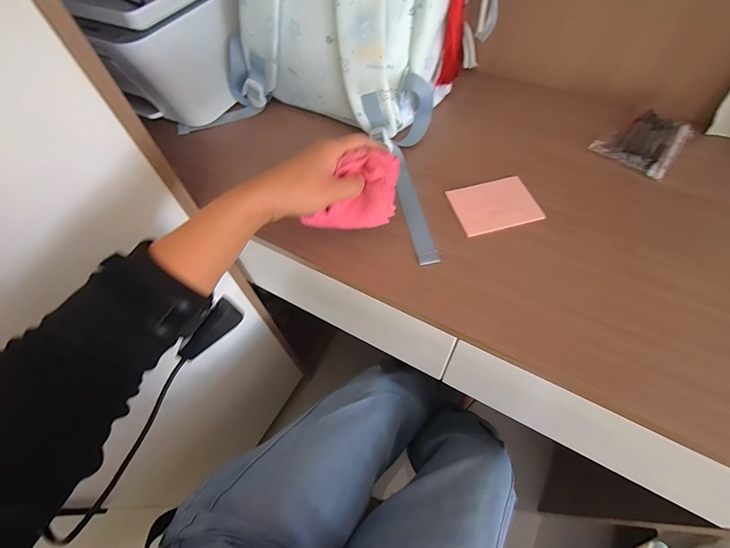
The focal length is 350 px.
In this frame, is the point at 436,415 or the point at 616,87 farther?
the point at 436,415

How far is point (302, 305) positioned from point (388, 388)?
0.735 feet

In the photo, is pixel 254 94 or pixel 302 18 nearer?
pixel 302 18

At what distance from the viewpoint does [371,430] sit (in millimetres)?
598

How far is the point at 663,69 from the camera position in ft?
1.597

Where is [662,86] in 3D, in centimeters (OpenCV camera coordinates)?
(43.3, -27.3, 49.7)

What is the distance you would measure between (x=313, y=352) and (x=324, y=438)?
55.9 centimetres

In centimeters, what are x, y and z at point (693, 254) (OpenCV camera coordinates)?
(37.3, -2.2, 38.7)

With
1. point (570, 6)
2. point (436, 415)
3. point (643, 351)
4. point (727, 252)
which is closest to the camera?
point (643, 351)

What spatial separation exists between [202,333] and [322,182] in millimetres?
194

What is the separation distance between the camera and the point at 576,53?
0.536 metres

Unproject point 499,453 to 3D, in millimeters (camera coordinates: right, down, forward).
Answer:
(221, 295, 564)

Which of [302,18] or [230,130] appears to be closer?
[302,18]

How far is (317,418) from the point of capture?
0.588 metres

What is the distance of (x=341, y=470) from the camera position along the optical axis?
1.769ft

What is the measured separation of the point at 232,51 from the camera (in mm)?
530

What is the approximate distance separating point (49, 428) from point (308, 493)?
34.5cm

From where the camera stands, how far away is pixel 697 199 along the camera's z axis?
432 millimetres

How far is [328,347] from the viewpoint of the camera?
118.3 cm

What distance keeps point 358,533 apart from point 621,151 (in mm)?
664

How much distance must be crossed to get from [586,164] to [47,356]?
62.2 centimetres

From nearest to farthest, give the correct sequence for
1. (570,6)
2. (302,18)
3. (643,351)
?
(643,351) < (302,18) < (570,6)

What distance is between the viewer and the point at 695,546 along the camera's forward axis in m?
0.604
